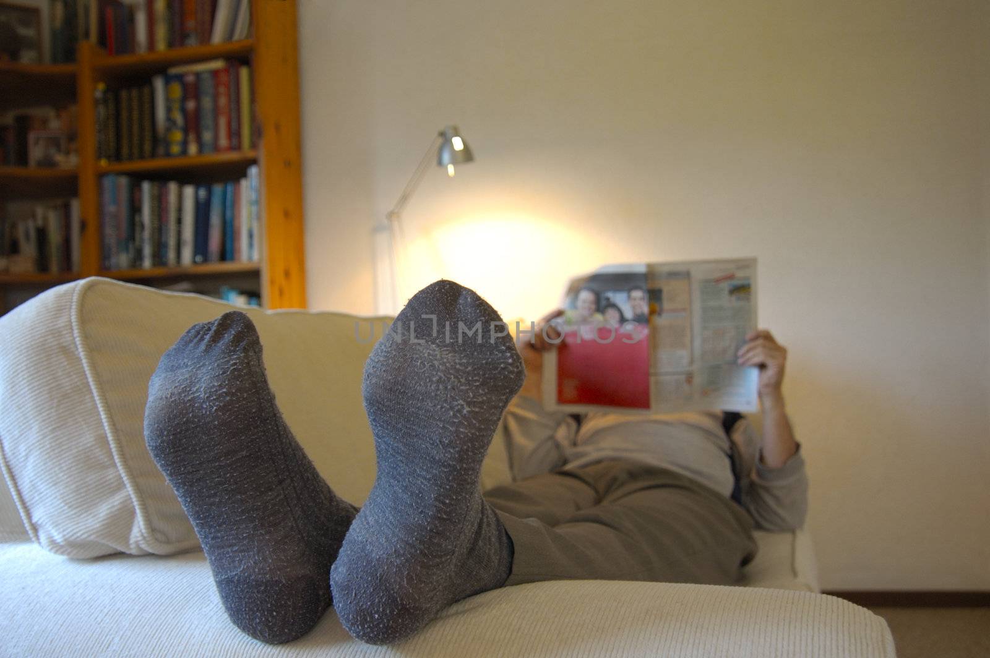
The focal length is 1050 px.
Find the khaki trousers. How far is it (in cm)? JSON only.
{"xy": [623, 525], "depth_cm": 167.0}
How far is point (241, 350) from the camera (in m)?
1.312
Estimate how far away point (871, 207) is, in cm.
289.0
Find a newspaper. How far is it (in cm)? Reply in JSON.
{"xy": [656, 339], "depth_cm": 225.8}
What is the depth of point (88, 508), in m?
1.416
